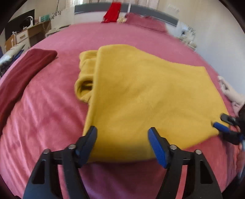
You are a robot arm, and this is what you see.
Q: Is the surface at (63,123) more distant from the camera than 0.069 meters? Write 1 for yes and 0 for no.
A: 1
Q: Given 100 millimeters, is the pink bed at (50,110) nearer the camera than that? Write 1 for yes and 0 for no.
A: 0
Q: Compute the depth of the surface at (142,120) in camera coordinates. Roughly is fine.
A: 14 centimeters.
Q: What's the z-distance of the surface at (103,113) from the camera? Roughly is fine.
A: The depth is 13 centimeters.
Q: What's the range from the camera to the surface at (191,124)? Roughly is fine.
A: It's about 14 centimeters away.
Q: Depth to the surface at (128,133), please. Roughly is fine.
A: The depth is 13 centimeters.
